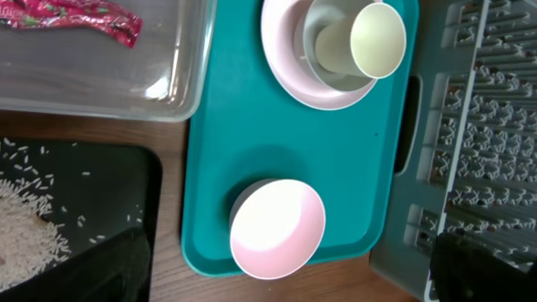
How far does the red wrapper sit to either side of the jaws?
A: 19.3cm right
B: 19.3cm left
B
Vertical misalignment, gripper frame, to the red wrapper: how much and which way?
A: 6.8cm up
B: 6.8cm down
A
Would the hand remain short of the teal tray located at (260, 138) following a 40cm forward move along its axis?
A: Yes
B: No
B
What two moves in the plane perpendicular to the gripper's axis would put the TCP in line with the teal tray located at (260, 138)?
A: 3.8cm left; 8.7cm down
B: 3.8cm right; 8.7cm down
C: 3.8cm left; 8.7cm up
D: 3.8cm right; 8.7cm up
A
